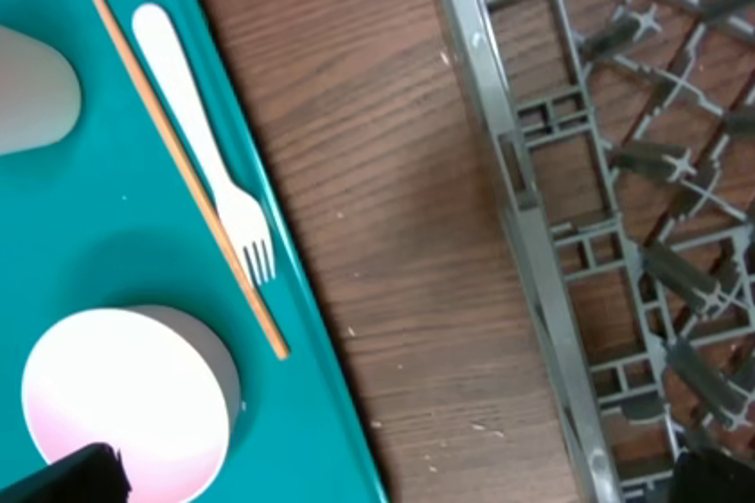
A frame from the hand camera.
### how far is the teal tray at (x=53, y=230) off the gripper centerline, left or right?
A: right: 0.21 m
B: left: 0.21 m
B

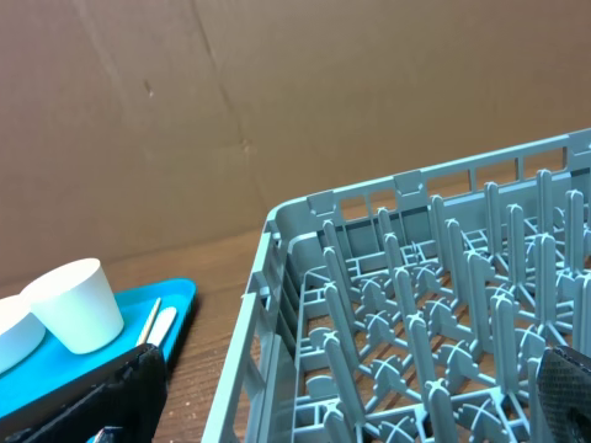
### how far is the cup at (x=69, y=295) off the gripper centerline, left or right?
A: left: 0.28 m
B: right: 0.28 m
A

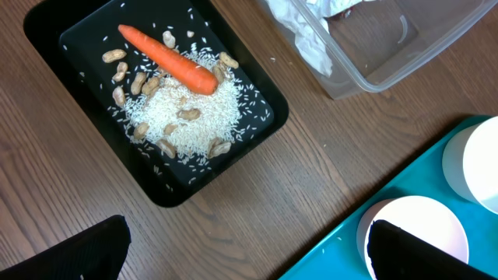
### how far is the black tray at (x=52, y=31) off the gripper centerline, left or right?
A: right: 0.24 m
B: left: 0.24 m
B

